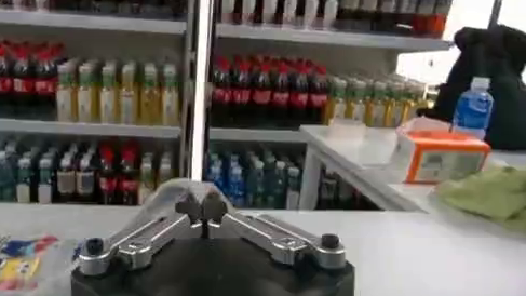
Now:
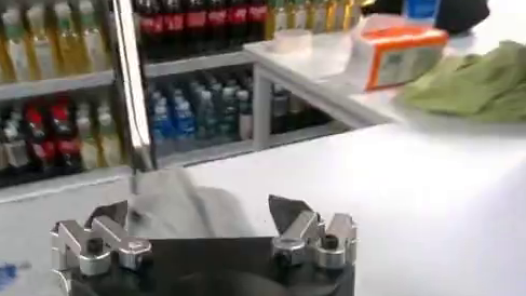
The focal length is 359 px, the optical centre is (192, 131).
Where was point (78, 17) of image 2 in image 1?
[161, 78]
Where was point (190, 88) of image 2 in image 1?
[246, 155]
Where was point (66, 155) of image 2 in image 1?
[124, 192]
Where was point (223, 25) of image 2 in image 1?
[284, 105]
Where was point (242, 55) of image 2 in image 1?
[298, 134]
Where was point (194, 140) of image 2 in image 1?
[242, 204]
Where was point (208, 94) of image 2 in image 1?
[261, 164]
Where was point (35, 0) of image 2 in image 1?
[129, 60]
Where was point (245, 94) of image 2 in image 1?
[296, 171]
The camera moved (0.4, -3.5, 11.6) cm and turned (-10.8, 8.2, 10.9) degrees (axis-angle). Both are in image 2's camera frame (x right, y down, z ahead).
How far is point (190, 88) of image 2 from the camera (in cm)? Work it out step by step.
Same point in image 1: (246, 155)
Lens distortion: small
With the camera's turn undone = (246, 155) rotated by (10.8, -8.2, -10.9) degrees = (192, 82)
Disparity in y = 82 - 88 = -6 px, too small to triangulate
Estimated depth ≈ 131.4 cm
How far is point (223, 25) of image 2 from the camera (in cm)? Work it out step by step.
Same point in image 1: (284, 105)
Lens distortion: small
With the camera's turn undone = (284, 105) rotated by (10.8, -8.2, -10.9) degrees = (220, 25)
Disparity in x = 220 - 223 = -3 px, too small to triangulate
Estimated depth ≈ 115.4 cm
